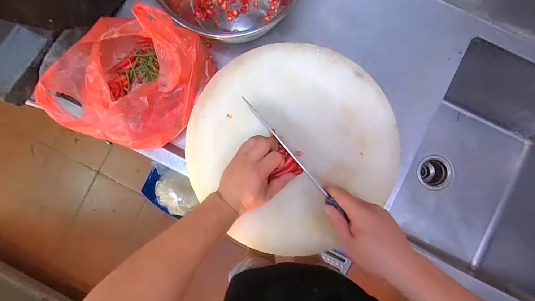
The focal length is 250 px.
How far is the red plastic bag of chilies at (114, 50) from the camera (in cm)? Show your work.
Opposite edges: (60, 125), (169, 16)
Real size ≈ 28.7 cm
Size in pixels = √((169 − 60)² + (125 − 16)²) = 154 px
Depth = focal length × real size / size in pixels = 250 × 28.7 / 154 = 46.6 cm
